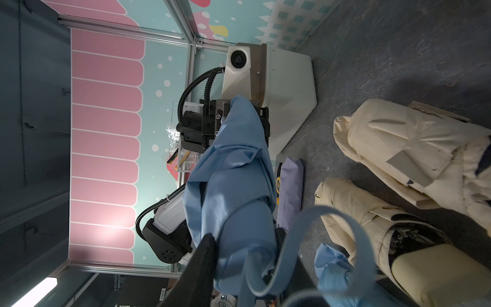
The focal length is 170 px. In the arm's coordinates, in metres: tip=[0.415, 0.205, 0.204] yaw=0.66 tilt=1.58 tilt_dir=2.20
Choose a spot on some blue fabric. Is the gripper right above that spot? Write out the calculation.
Blue fabric: pixel (249, 154)
Going straight down, the gripper lands: right of the image
Offset right in the image ≈ 0.035 m (as if seen from straight overhead; perspective puts the point's pixel left of the landing spot)
Offset up in the image ≈ 0.039 m
Image right, in the arm's axes = (cos(yaw), sin(yaw)) = (cos(0.66), sin(0.66)) = (0.790, 0.613)
Image up, in the arm's axes = (-sin(yaw), cos(yaw)) = (-0.613, 0.790)
Move = offset right × image right + offset up × image up = 0.035 × (0.790, 0.613) + 0.039 × (-0.613, 0.790) = (0.004, 0.052) m
New position = tip + move = (0.415, 0.205) + (0.004, 0.052) = (0.419, 0.257) m
Length of the move = √(0.004² + 0.052²) = 0.052 m
Lined up (within 0.02 m)? 0.052 ≥ 0.02, so no
